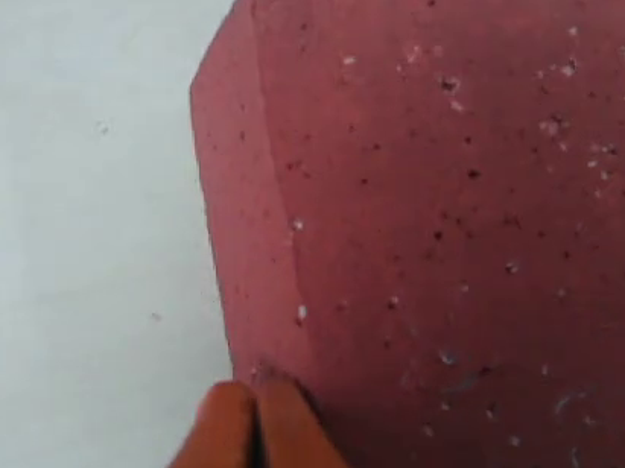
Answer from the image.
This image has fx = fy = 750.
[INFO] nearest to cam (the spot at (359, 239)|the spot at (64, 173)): The spot at (359, 239)
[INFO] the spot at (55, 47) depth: 8.6 in
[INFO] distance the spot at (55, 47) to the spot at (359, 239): 5.6 in
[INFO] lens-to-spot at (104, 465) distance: 7.8 in
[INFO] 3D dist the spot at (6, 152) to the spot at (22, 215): 0.7 in
